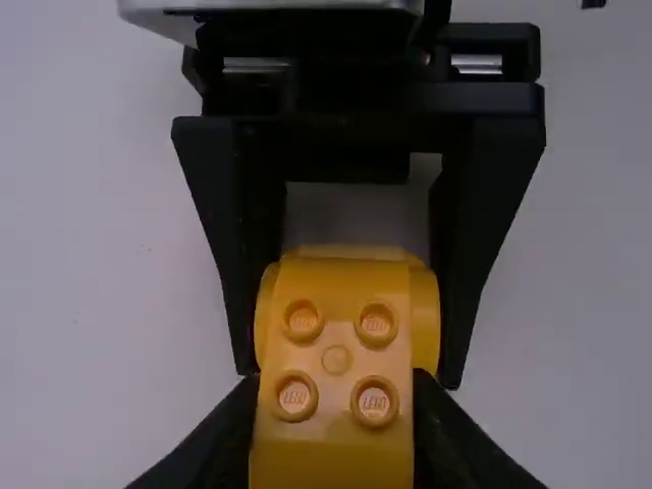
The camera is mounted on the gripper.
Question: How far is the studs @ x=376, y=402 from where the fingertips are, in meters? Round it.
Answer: 0.02 meters.

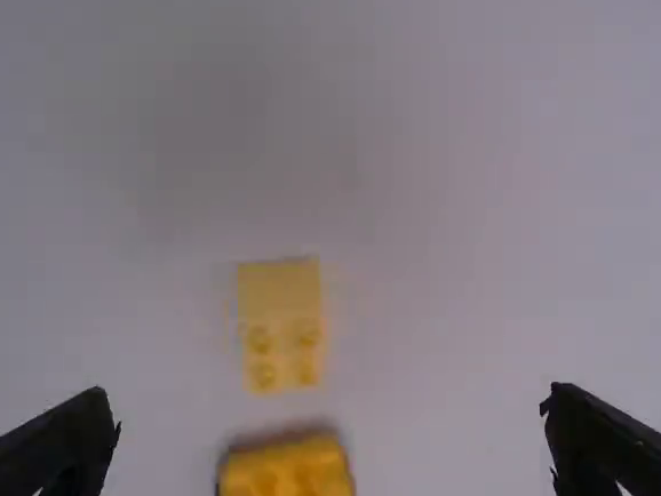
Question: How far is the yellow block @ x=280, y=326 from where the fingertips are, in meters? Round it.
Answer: 0.08 meters.

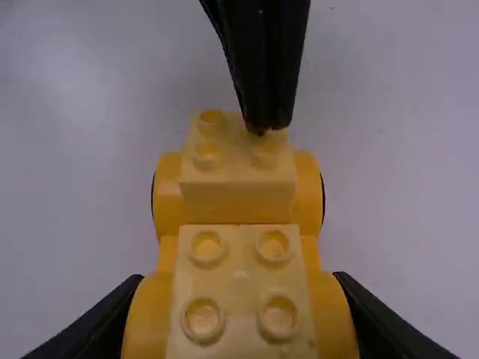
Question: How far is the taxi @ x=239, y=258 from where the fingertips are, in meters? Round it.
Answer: 0.03 meters.

